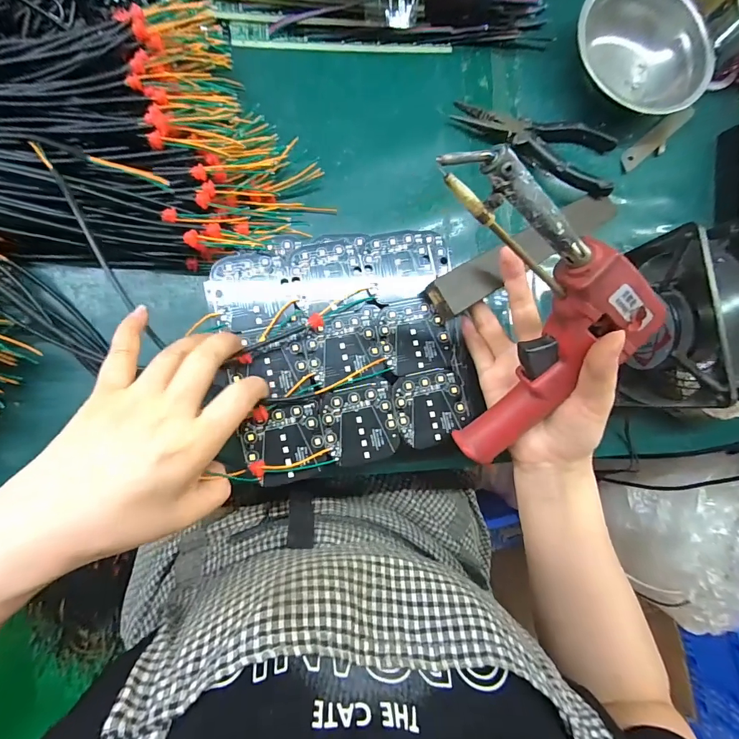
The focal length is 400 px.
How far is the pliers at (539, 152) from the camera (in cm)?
35.3
